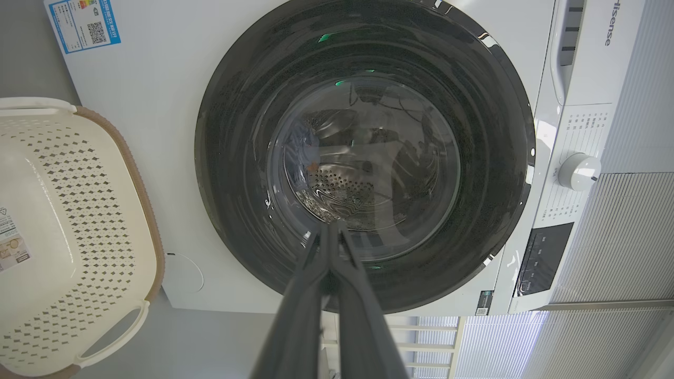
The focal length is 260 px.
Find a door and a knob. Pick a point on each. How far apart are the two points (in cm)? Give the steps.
Door: pixel (237, 157), depth ~ 35.0 cm
Knob: pixel (577, 170), depth ~ 34.3 cm
Gap across the image ~ 46.9 cm
Depth gap = 35.0 - 34.3 = 0.7 cm
Distance = sqrt(gap across the image**2 + depth gap**2) = sqrt(46.9**2 + 0.7**2) = 46.9 cm
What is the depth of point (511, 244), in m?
0.411
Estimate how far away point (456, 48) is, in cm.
28.8
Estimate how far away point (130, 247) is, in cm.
37.8
